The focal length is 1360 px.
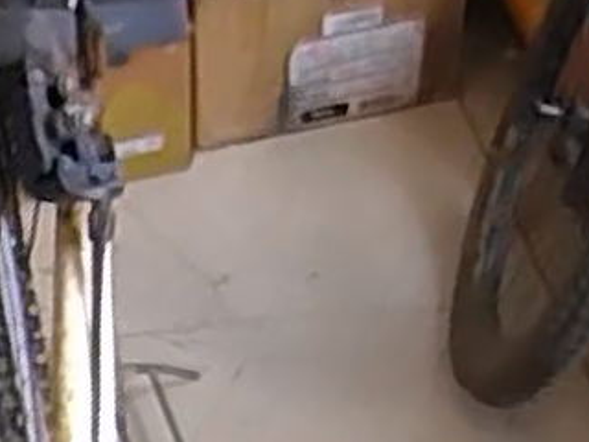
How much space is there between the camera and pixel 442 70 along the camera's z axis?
207.2 cm

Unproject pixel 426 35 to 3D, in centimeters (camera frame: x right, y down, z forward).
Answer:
(19.8, -27.9, 204.5)

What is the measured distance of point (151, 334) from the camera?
1689 millimetres

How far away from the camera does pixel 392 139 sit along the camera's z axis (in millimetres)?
2071

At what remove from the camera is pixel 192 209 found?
190.1cm

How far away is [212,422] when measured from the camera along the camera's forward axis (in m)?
1.58

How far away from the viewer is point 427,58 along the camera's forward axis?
6.778ft

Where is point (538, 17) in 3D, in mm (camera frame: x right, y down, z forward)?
(355, -296, 1975)

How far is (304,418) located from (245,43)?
0.59 meters

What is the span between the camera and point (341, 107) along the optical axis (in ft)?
6.72

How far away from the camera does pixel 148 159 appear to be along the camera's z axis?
1903 mm

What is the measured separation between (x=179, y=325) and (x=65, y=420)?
1.23 meters

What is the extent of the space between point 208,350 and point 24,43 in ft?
4.06

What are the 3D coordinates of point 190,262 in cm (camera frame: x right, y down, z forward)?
(-14.0, 5.6, 183.2)

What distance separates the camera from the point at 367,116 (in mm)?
2067
